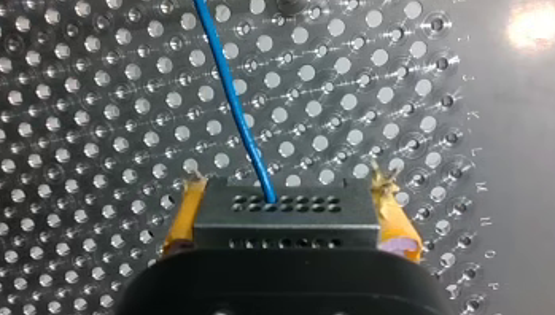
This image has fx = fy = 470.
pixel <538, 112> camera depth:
0.249 metres
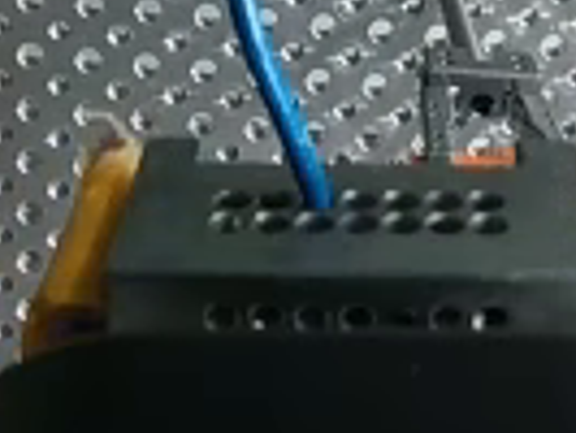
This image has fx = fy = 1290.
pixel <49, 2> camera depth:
0.442 metres
